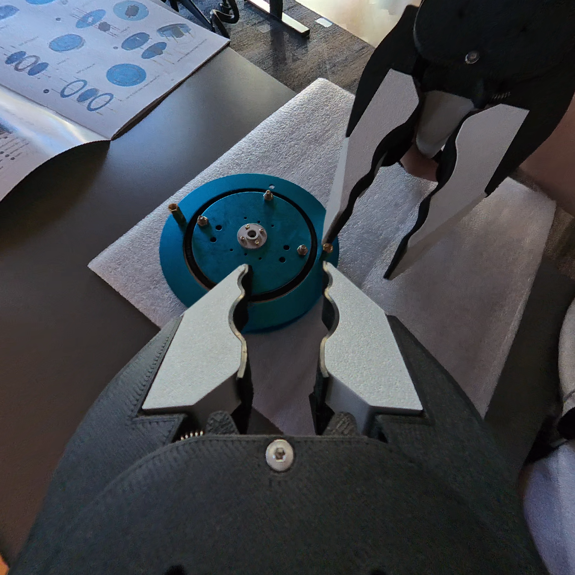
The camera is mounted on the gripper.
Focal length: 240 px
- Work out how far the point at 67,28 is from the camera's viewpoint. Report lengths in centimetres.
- 27.8 cm
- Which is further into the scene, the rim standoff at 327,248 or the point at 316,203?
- The point at 316,203
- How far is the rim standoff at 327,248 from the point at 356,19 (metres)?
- 2.477 m
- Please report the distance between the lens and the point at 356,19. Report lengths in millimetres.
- 1709 mm
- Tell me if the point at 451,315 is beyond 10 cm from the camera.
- Yes
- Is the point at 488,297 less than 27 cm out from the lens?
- Yes
